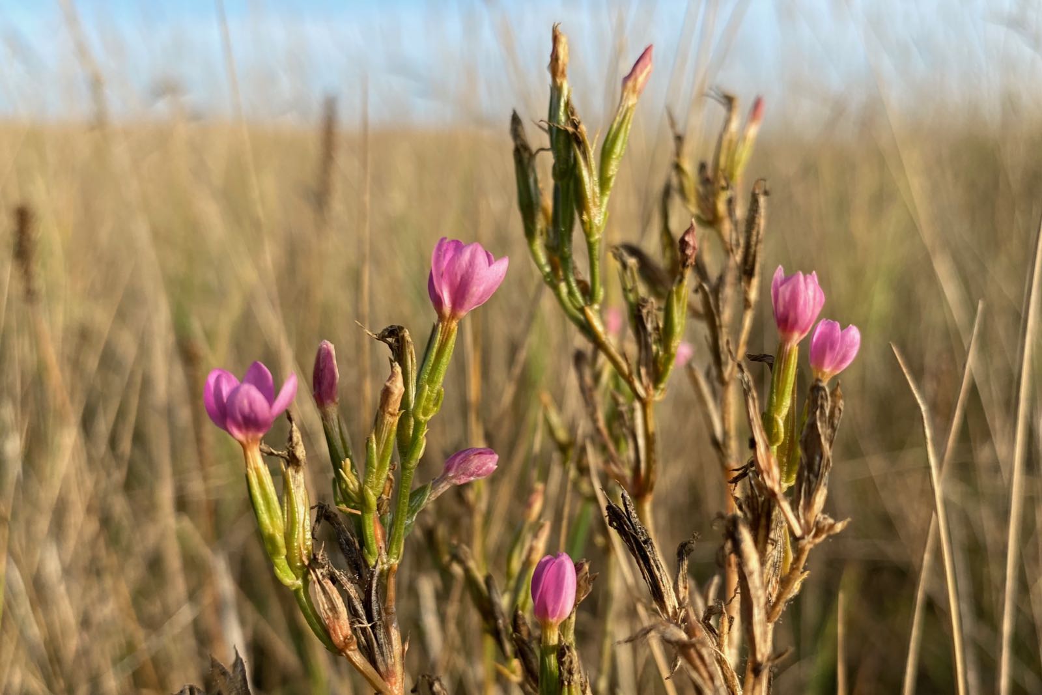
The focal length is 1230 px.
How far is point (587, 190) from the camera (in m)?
0.124
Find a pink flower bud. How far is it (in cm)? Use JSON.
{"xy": [246, 401], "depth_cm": 10.4}
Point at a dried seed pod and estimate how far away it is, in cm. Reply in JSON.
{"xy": [644, 555], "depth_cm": 10.6}
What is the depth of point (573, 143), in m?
0.123
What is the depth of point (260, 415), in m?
0.105
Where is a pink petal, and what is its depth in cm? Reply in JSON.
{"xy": [218, 395], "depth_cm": 10.6}
